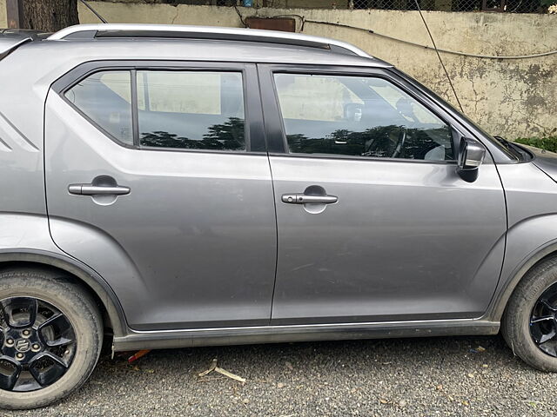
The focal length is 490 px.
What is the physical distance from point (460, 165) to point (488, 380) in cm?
132

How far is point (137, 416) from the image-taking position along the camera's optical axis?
257 cm

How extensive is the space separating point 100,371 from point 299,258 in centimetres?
142

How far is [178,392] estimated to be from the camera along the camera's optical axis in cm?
278

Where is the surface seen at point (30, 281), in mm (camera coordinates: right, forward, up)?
(-1221, 2424, -358)

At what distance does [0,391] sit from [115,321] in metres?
0.69

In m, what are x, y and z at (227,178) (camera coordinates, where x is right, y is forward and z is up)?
(-0.26, 2.48, 0.15)

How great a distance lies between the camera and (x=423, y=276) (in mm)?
2693

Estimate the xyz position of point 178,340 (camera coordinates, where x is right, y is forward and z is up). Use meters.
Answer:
(-0.53, 2.62, -0.70)

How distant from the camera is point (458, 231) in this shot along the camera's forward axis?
263 cm

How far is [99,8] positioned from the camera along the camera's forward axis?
7.12m

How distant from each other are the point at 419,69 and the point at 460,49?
0.68 meters

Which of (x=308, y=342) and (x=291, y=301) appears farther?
(x=308, y=342)

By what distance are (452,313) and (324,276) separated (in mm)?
796

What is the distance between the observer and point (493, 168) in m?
2.69

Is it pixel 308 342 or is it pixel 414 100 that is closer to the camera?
pixel 414 100

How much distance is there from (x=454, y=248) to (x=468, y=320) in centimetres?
48

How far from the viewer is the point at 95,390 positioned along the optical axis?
277 cm

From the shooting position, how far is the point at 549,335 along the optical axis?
2.93 metres

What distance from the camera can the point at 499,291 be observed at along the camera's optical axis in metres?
2.77

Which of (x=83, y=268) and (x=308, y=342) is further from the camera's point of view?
(x=308, y=342)
